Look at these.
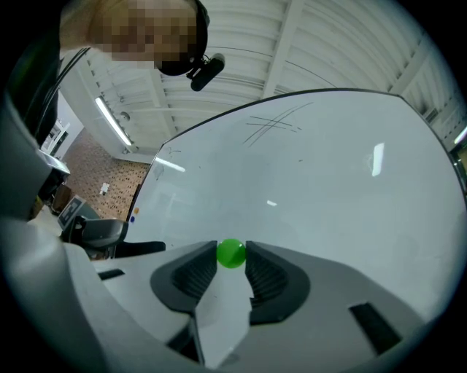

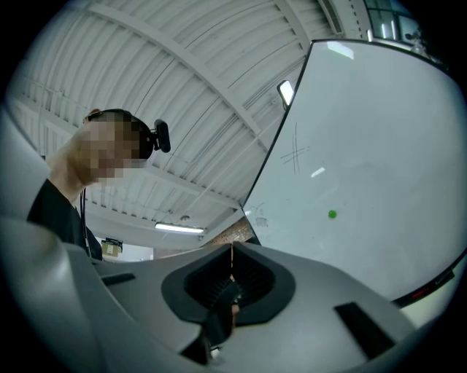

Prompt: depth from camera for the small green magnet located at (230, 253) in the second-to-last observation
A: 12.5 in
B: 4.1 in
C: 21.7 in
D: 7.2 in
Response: B

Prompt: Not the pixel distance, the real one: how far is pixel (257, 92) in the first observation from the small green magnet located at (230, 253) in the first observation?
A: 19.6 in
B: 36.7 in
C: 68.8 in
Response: C

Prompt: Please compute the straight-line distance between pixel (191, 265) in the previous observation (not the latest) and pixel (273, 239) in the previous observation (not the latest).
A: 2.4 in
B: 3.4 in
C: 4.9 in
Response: C

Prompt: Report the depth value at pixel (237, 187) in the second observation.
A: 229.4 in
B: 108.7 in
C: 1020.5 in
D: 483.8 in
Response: B

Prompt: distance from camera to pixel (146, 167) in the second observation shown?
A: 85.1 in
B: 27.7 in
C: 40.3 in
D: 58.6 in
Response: D

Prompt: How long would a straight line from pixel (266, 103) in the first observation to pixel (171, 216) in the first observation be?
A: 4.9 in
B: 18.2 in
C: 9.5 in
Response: B

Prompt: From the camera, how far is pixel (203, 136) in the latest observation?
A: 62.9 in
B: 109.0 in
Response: A

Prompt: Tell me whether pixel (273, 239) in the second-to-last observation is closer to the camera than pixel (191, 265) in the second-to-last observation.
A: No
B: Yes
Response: A

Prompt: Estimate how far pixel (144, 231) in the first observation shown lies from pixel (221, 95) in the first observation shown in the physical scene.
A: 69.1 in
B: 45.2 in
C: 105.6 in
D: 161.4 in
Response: A

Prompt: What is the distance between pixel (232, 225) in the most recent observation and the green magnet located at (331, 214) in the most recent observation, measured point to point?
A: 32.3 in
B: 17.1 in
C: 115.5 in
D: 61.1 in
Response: C

